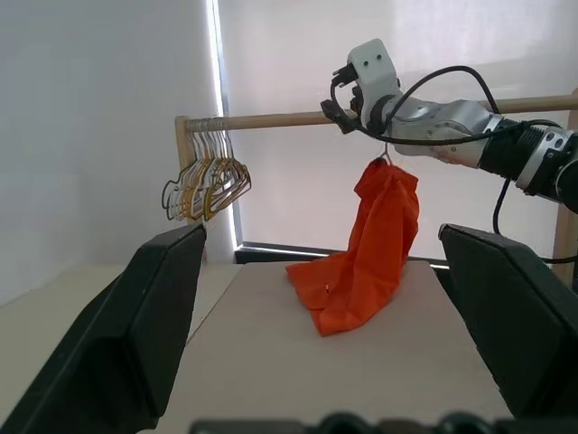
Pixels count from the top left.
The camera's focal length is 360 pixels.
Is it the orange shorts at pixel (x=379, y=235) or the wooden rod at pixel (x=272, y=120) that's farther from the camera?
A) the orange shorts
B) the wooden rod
B
